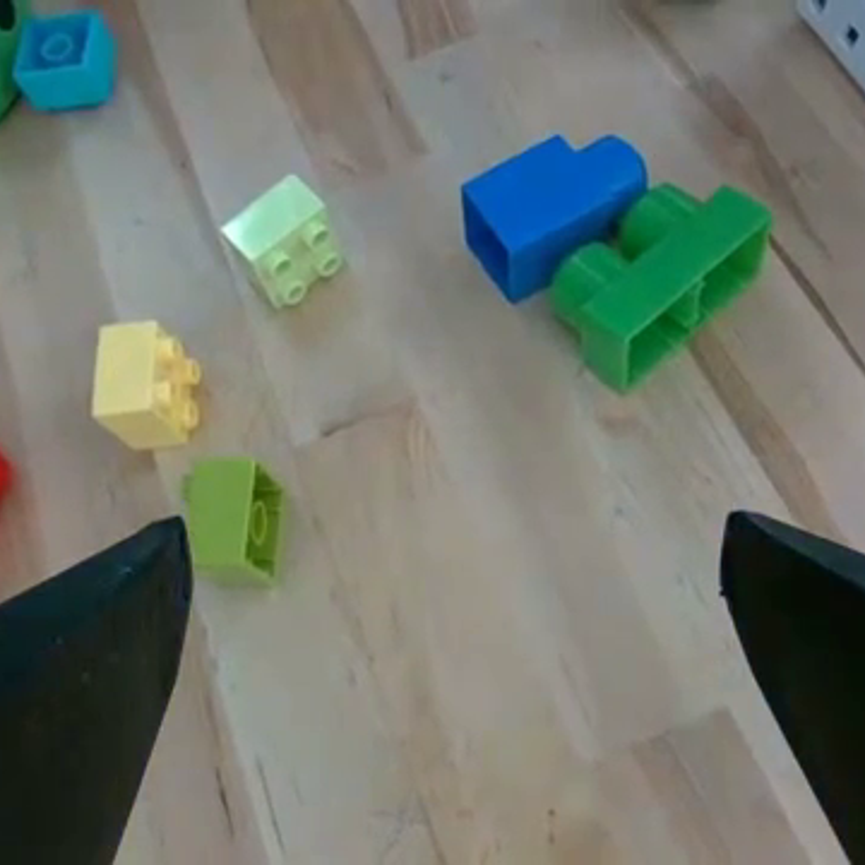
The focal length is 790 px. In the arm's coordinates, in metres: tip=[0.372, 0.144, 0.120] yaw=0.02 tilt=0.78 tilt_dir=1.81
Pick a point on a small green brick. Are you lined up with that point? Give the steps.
Small green brick: at (279, 236)
Where the gripper would land if lowered vertically: (534, 662)
Offset right in the picture ~ -0.073 m
Offset up in the picture ~ 0.131 m
Picture right, in the arm's axes = (cos(yaw), sin(yaw)) = (cos(0.02), sin(0.02)) = (1.000, 0.020)
Picture up, in the arm's axes = (-sin(yaw), cos(yaw)) = (-0.020, 1.000)
Move = offset right * picture right + offset up * picture up = -0.073 * (1.000, 0.020) + 0.131 * (-0.020, 1.000) = (-0.076, 0.130) m
Target = tip + move = (0.372, 0.144) + (-0.076, 0.130) = (0.296, 0.274) m
Distance to move = sqrt((-0.076)**2 + 0.130**2) = 0.151 m
Lined up (within 0.02 m)? 0.151 >= 0.02, so no
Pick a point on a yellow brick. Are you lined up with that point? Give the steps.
Yellow brick: at (147, 371)
Where the gripper would land if lowered vertically: (534, 662)
Offset right in the picture ~ -0.112 m
Offset up in the picture ~ 0.085 m
Picture right, in the arm's axes = (cos(yaw), sin(yaw)) = (cos(0.02), sin(0.02)) = (1.000, 0.020)
Picture up, in the arm's axes = (-sin(yaw), cos(yaw)) = (-0.020, 1.000)
Move = offset right * picture right + offset up * picture up = -0.112 * (1.000, 0.020) + 0.085 * (-0.020, 1.000) = (-0.114, 0.083) m
Target = tip + move = (0.372, 0.144) + (-0.114, 0.083) = (0.258, 0.227) m
Distance to move = sqrt((-0.114)**2 + 0.083**2) = 0.141 m
Lined up (within 0.02 m)? 0.141 >= 0.02, so no
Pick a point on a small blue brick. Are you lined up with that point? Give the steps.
Small blue brick: at (546, 203)
Where the gripper would land if lowered vertically: (534, 662)
Offset right in the picture ~ 0.013 m
Offset up in the picture ~ 0.137 m
Picture right, in the arm's axes = (cos(yaw), sin(yaw)) = (cos(0.02), sin(0.02)) = (1.000, 0.020)
Picture up, in the arm's axes = (-sin(yaw), cos(yaw)) = (-0.020, 1.000)
Move = offset right * picture right + offset up * picture up = 0.013 * (1.000, 0.020) + 0.137 * (-0.020, 1.000) = (0.010, 0.137) m
Target = tip + move = (0.372, 0.144) + (0.010, 0.137) = (0.382, 0.281) m
Distance to move = sqrt(0.010**2 + 0.137**2) = 0.137 m
Lined up (within 0.02 m)? 0.137 >= 0.02, so no
